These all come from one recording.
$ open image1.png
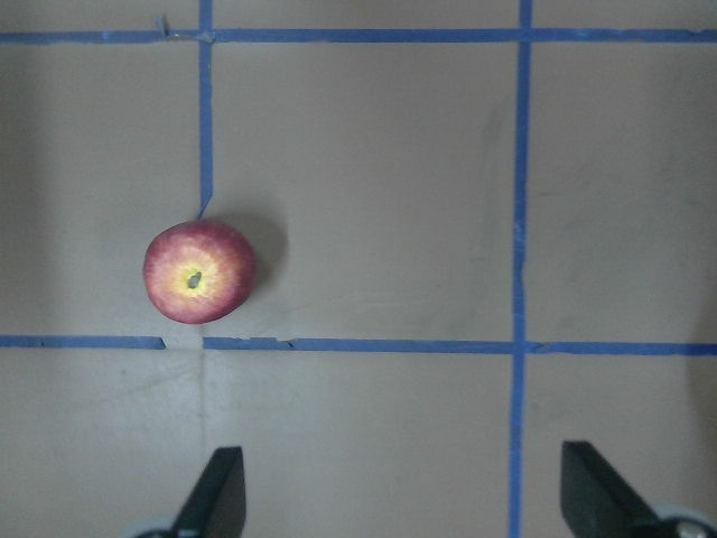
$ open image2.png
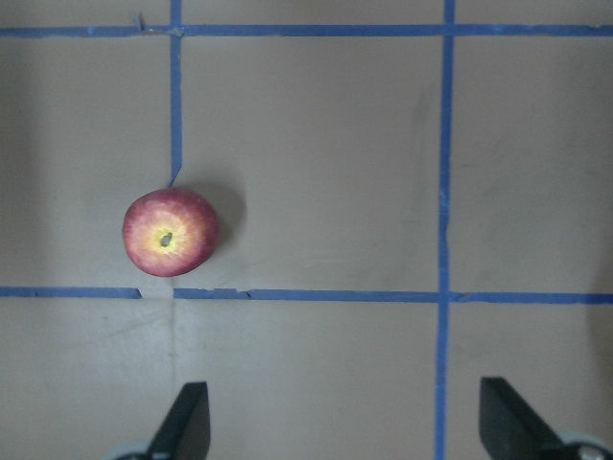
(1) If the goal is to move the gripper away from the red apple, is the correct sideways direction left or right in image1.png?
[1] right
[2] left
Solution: 1
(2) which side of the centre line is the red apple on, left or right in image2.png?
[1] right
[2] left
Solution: 2
